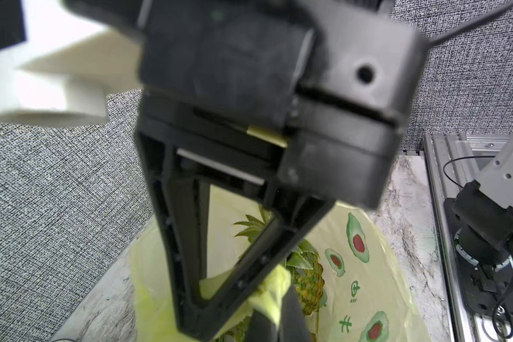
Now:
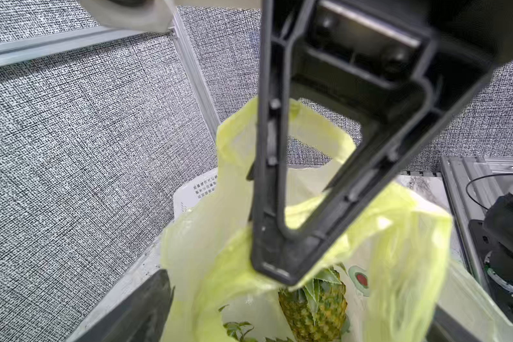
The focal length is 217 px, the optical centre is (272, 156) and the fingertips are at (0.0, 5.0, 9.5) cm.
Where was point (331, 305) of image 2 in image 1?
[307, 285]
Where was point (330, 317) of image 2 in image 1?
[306, 296]
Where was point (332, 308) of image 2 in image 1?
[308, 288]
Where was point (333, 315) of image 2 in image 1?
[309, 293]
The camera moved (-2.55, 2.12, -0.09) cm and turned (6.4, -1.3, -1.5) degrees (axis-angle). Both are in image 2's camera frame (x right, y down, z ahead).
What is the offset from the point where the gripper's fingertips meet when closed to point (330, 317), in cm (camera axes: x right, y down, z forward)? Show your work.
Match in image 1: (306, 296)
Lens distortion: small
With the camera's turn undone = (306, 296) rotated by (-6.4, 1.3, 1.5) degrees = (310, 335)
Disparity in x = 310 - 330 = -20 px
Pixels from centre = 310 - 272 = 38 px
Depth = (focal length * move right - pixels from centre * move ahead) / disparity = (217 * (-2.55) - 38 * (-0.09)) / (-20) = (-553.35 - (-3.42)) / (-20) = -549.93 / (-20) = 27.5 cm
Right of the camera ~ 7.3 cm
Down from the camera ~ 19.2 cm
From the fingertips = (right, down, depth) - fingertips = (7.3, 19.2, 27.5) - (0.0, 5.0, 9.5) = (7.3, 14.2, 18.0) cm
Between the fingers? no
